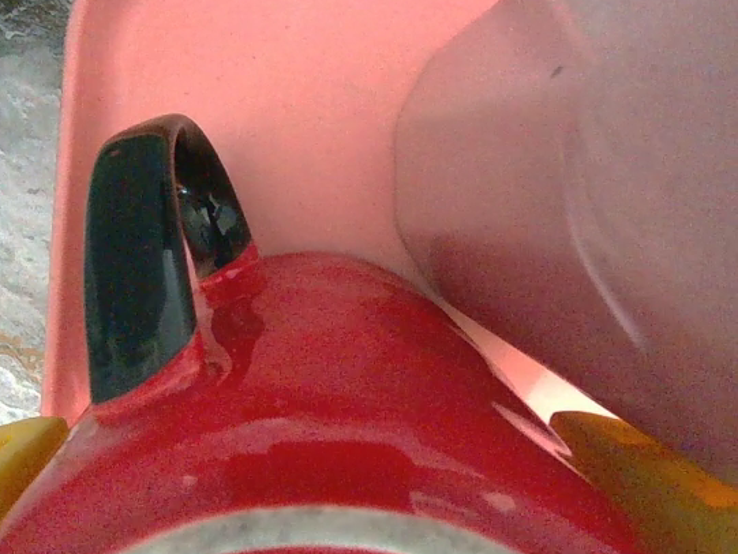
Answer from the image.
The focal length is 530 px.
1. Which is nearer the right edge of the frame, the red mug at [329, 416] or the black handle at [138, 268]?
the red mug
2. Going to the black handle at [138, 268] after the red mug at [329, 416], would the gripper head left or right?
left
